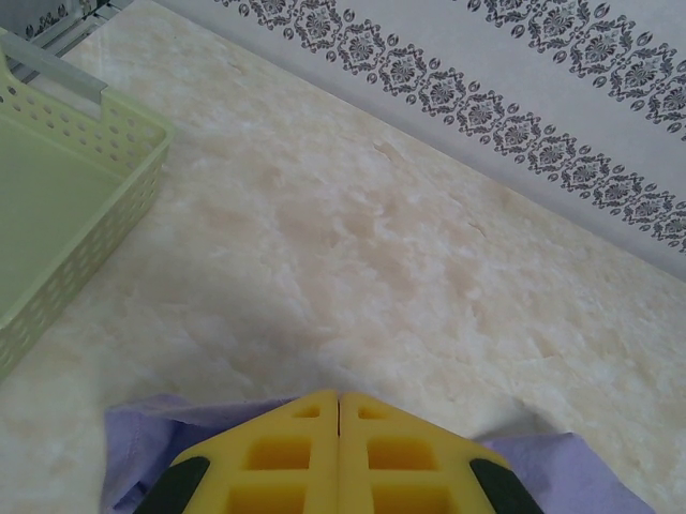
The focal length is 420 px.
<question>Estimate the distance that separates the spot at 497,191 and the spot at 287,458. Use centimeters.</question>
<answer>60</answer>
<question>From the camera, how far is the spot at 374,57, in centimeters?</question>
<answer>53</answer>
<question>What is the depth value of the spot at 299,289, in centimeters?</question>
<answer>40</answer>
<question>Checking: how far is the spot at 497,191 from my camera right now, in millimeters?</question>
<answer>609</answer>
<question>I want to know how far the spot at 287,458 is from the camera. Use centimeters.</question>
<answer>7</answer>
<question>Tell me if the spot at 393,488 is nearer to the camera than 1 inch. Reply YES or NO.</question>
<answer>NO</answer>
